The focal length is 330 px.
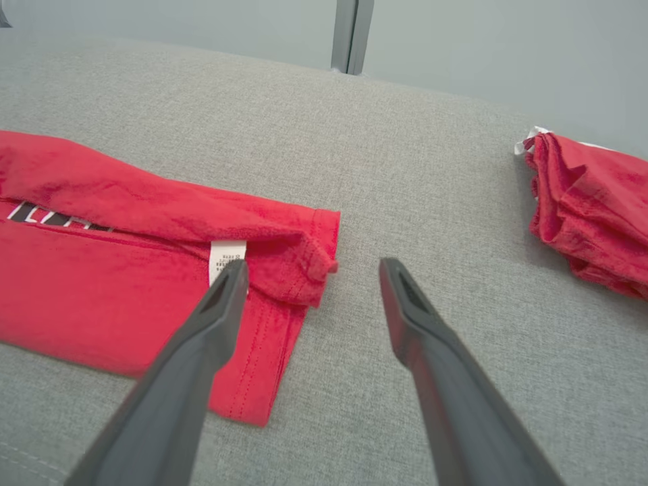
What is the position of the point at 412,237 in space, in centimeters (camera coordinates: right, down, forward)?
(6.2, -0.4, 23.9)

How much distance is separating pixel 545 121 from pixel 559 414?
1.123 ft

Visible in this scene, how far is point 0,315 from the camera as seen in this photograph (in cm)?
17.5

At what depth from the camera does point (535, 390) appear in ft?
0.61

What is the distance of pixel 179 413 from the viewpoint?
0.196 ft

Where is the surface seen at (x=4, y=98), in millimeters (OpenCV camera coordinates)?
(-329, -150, 308)

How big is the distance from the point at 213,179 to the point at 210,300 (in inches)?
7.37

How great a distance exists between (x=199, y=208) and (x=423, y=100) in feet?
1.01

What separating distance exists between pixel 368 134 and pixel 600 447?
0.886 feet

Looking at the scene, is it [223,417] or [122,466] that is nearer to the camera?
[122,466]

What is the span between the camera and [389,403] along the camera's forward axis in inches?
6.90

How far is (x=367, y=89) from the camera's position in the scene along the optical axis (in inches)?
15.63

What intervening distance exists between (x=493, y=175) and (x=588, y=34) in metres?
0.53

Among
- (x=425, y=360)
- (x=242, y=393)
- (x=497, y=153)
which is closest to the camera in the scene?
(x=425, y=360)

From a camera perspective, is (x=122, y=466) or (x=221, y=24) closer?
(x=122, y=466)

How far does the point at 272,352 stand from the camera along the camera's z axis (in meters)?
0.18

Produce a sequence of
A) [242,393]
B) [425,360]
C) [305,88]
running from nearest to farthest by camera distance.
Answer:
[425,360], [242,393], [305,88]

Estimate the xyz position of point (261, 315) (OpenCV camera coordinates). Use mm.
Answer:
(-35, 41, 187)

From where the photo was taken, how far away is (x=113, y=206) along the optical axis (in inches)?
8.18

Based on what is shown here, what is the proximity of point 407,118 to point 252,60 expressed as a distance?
0.754 ft

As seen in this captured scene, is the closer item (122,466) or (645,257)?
(122,466)

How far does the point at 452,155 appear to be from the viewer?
0.31 metres

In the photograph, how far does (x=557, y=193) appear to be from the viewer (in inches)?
8.80
